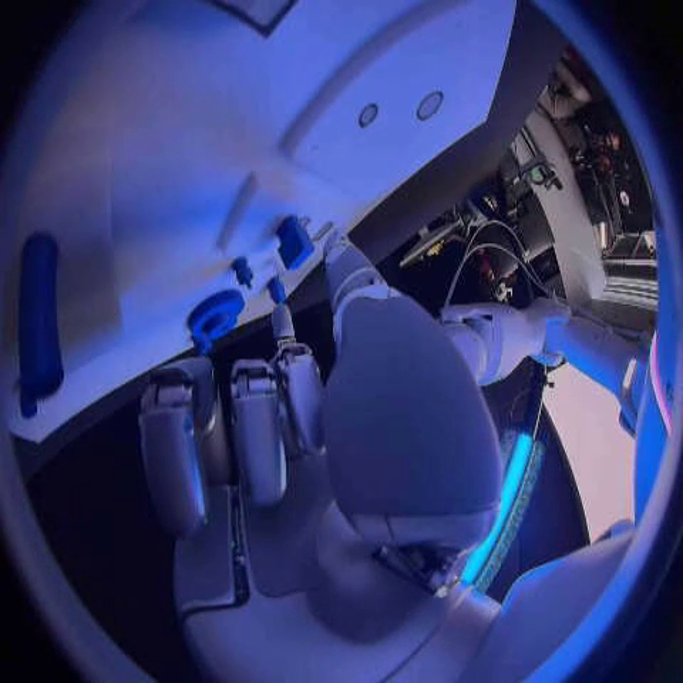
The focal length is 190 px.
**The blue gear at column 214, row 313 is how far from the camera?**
16 centimetres

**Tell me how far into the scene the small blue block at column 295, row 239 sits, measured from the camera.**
12 centimetres

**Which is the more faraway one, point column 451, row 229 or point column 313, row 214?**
point column 451, row 229

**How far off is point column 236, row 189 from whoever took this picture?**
8 centimetres

